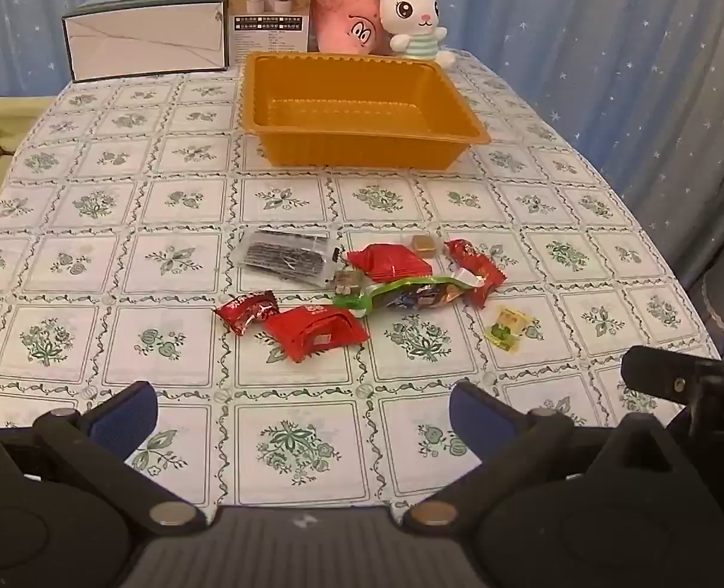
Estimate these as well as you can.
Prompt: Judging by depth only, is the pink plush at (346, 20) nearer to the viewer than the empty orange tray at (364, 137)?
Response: Nope

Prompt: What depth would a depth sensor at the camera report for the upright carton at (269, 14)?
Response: 59.5 cm

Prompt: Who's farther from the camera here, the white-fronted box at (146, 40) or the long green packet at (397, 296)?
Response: The white-fronted box

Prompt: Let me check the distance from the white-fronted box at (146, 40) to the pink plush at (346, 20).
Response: 32.8 cm

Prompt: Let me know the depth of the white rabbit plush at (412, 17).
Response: 61.9 cm

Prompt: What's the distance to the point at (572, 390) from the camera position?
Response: 34.0 cm

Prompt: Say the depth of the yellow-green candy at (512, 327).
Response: 36.3 cm

